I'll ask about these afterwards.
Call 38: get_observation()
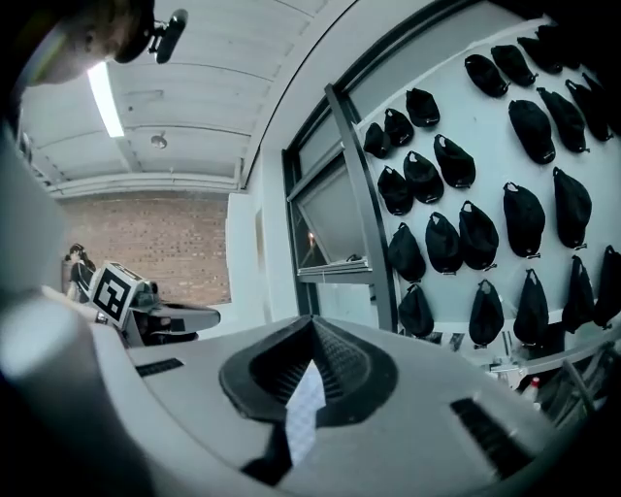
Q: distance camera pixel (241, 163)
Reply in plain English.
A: The distance between the camera and pixel (241, 163) comes out to 2.03 metres.
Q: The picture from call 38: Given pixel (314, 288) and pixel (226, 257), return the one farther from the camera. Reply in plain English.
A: Out of pixel (314, 288) and pixel (226, 257), the one further from the camera is pixel (226, 257).
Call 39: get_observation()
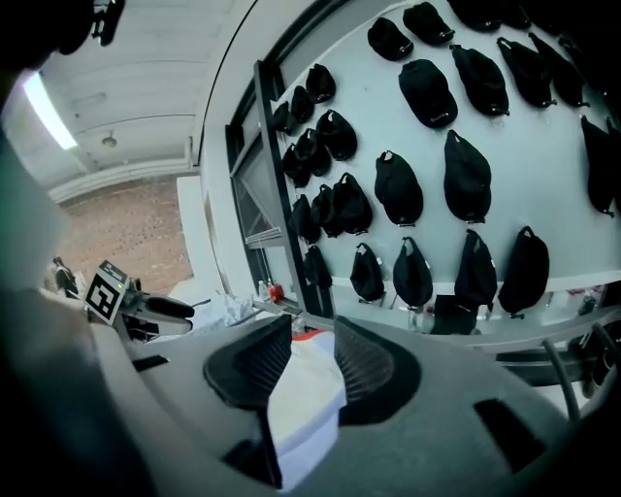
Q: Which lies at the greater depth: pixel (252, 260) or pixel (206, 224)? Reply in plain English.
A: Given pixel (252, 260) and pixel (206, 224), the farther one from the lens is pixel (252, 260).
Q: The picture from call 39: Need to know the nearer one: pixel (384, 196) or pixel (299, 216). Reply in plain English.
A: Pixel (384, 196) and pixel (299, 216) differ in depth, and the closer of them is pixel (384, 196).
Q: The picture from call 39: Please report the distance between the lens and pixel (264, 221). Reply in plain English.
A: Looking through the camera, pixel (264, 221) is about 1.67 metres away.
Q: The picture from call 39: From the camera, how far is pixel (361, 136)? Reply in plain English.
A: As far as I can tell, pixel (361, 136) is 0.50 metres from the camera.
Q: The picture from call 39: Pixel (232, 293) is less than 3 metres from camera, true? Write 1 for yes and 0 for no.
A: 1
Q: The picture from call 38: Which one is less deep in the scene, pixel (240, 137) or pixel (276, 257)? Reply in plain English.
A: Looking at pixel (240, 137) and pixel (276, 257), what sits nearer the lens is pixel (276, 257).
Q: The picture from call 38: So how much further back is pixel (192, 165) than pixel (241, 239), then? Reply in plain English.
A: The depth offset of pixel (192, 165) relative to pixel (241, 239) is 0.58 metres.
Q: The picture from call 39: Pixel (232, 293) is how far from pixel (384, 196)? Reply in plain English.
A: Measured in 3D, the distance from pixel (384, 196) to pixel (232, 293) is 1.65 metres.
